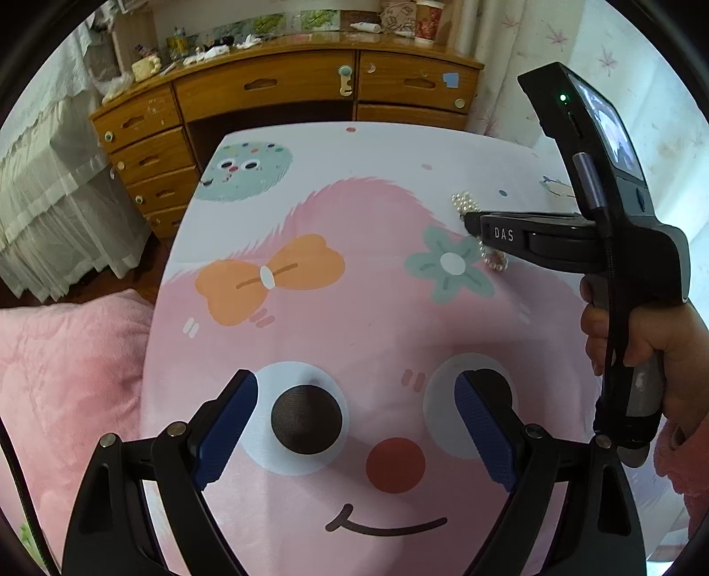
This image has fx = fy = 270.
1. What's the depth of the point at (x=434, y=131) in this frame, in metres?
I'd say 0.309 m.
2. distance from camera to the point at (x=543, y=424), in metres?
Maybe 0.141 m.
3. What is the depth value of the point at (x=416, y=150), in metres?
Estimated at 0.278 m.
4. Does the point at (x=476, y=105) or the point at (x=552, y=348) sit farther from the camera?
The point at (x=476, y=105) is more distant.
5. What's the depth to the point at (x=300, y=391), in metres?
Close to 0.152 m.
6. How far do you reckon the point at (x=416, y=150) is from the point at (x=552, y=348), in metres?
It comes to 0.253 m.
